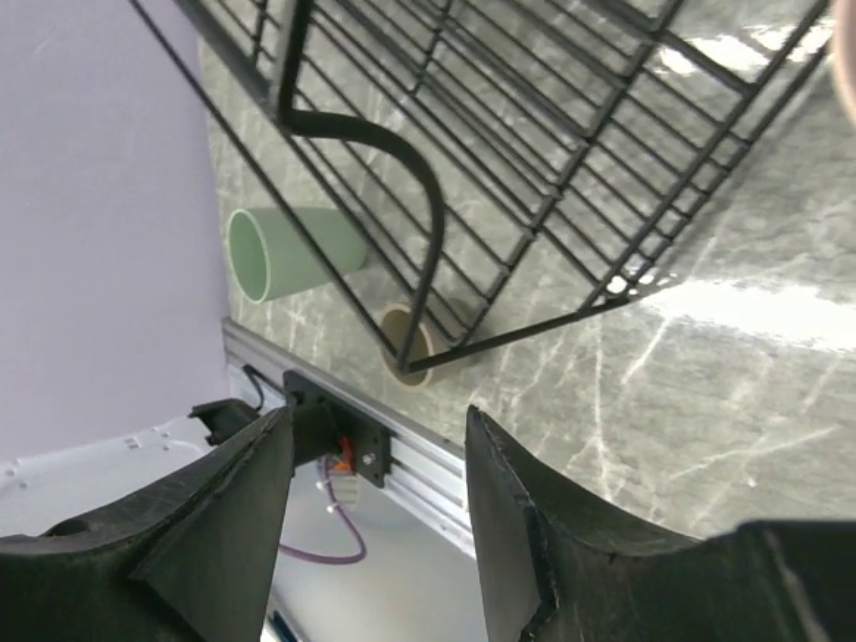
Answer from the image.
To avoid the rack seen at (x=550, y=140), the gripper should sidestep left.
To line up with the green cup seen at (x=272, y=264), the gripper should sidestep left.
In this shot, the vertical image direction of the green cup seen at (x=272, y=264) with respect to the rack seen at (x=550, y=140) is down.
